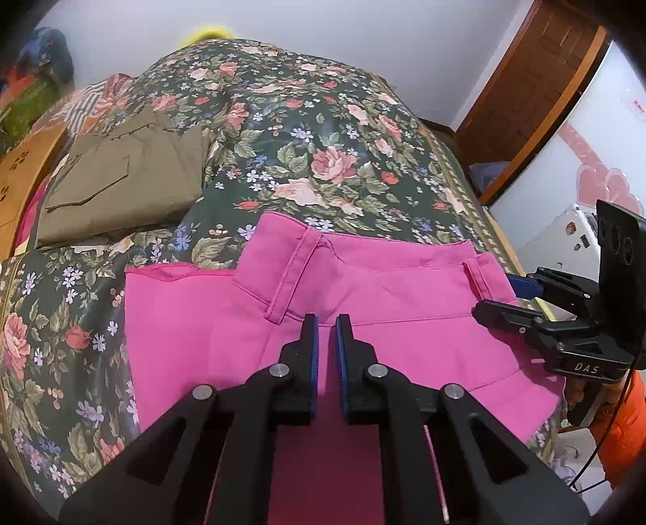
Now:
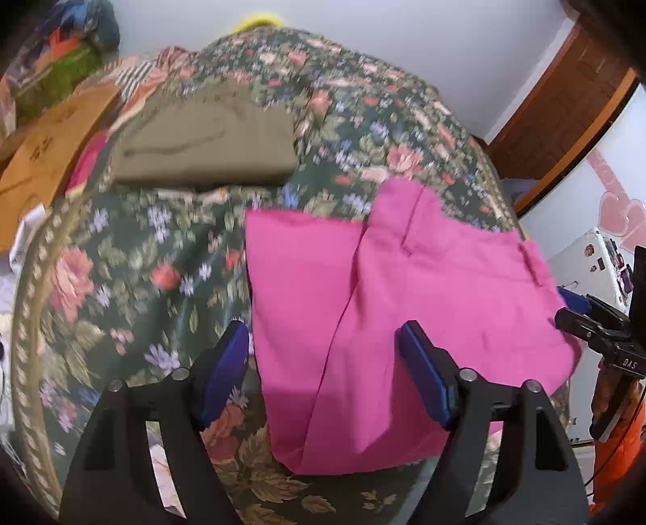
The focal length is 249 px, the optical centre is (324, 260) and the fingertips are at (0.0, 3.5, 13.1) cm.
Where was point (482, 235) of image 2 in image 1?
[414, 256]
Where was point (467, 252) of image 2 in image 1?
[377, 296]
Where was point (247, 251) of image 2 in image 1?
[125, 314]
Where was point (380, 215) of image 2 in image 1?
[243, 271]
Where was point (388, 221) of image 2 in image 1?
[252, 280]
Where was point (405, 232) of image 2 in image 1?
[272, 293]
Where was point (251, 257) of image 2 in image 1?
[127, 322]
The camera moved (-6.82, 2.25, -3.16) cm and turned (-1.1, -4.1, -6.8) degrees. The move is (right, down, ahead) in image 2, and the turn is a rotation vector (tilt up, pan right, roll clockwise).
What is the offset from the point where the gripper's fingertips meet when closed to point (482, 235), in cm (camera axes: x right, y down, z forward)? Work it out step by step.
In image 1: (414, 256)
Lens distortion: too large to triangulate
Depth ≈ 18.9 cm
Right of the camera ≈ 14.2 cm
Down from the camera ≈ -2.3 cm
Offset = (right, down, depth) − fingertips = (14.2, -2.3, 18.9) − (0.0, 3.5, 13.1) = (14.2, -5.8, 5.8) cm
Between the fingers? no
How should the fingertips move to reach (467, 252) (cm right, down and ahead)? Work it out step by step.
In image 1: (377, 296)
Lens distortion: too large to triangulate
Depth ≈ 16.7 cm
Right of the camera ≈ 10.9 cm
Down from the camera ≈ -0.6 cm
Offset = (right, down, depth) − fingertips = (10.9, -0.6, 16.7) − (0.0, 3.5, 13.1) = (10.9, -4.1, 3.6) cm
Between the fingers? no
